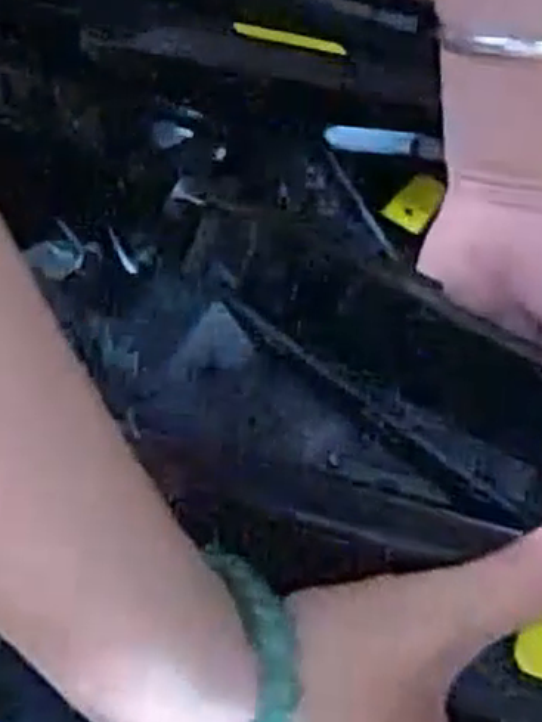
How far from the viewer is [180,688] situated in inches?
9.13

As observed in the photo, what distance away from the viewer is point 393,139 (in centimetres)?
53.4

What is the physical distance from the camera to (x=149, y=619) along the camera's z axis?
233 mm

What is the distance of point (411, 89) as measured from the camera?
0.588 meters

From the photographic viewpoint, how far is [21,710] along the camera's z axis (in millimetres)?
395

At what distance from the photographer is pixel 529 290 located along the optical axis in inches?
13.07

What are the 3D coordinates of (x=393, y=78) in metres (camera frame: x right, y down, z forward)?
(0.070, -0.162, 0.590)

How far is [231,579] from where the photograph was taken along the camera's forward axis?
264 millimetres

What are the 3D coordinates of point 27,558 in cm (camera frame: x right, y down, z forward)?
(-5.0, 4.0, 21.4)

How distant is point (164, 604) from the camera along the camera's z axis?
23.7cm

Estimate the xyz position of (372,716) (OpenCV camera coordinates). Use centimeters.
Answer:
(2.6, 9.5, 29.7)

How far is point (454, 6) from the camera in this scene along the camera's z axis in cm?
31.9
